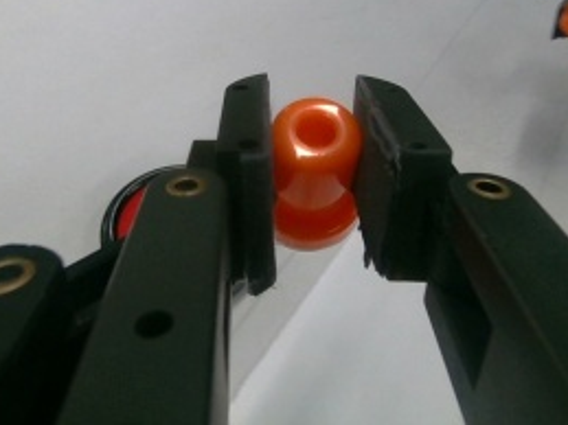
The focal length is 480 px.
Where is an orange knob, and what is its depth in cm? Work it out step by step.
Position in the image: (314, 128)
Edges: (316, 99), (316, 248)
Apparent size = 248 − 99 = 149 px
Physical size ≈ 3.3 cm
Distance = focal length × physical size ÷ apparent size = 480 × 3.3 ÷ 149 = 10.6 cm
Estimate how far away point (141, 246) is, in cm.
6.1
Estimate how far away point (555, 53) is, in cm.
37.0
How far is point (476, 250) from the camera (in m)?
0.06
